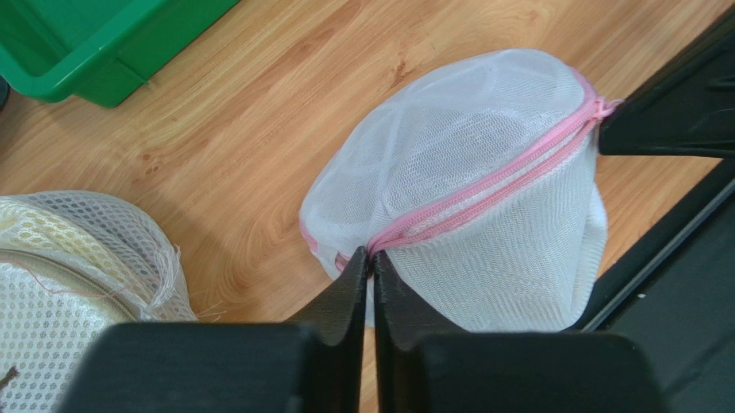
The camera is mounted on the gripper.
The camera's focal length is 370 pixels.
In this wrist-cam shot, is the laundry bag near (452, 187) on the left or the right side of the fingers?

right

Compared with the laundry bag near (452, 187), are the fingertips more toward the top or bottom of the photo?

bottom

